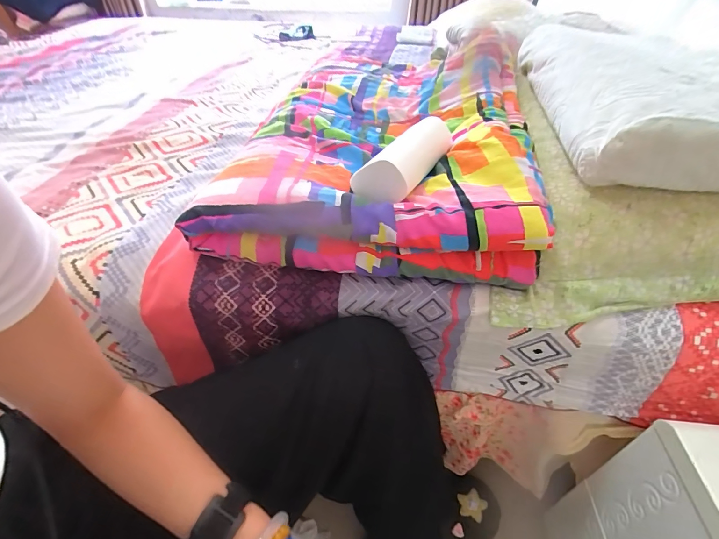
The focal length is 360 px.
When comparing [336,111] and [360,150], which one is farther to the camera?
[336,111]

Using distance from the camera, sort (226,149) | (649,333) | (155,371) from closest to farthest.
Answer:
(649,333), (155,371), (226,149)

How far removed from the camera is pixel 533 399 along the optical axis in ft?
1.59

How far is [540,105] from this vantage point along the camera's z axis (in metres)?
0.58

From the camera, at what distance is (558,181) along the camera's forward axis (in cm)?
45.5

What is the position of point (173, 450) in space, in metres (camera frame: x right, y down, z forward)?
(-0.175, 0.171, 0.335)

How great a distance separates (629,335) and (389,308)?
0.27 m

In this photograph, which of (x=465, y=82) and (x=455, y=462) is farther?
(x=455, y=462)

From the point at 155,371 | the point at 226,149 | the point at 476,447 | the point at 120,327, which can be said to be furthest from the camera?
the point at 226,149

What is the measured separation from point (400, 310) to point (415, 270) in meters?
0.05

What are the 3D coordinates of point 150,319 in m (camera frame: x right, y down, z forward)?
(-0.272, 0.065, 0.464)

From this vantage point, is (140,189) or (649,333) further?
(140,189)

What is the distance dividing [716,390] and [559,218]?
0.878 feet

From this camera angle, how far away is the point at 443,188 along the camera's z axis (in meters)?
0.42

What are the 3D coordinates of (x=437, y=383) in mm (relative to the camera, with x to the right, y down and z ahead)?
(114, 167, 520)

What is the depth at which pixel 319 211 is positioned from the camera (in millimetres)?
409

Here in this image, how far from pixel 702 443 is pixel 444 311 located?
28.4 cm

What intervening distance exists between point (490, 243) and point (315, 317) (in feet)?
0.74

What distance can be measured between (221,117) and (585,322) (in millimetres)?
846

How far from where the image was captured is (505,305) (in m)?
0.41

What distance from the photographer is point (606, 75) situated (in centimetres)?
46.9

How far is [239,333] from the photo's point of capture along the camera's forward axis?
0.47 metres

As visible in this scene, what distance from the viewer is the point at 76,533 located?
1.026 feet
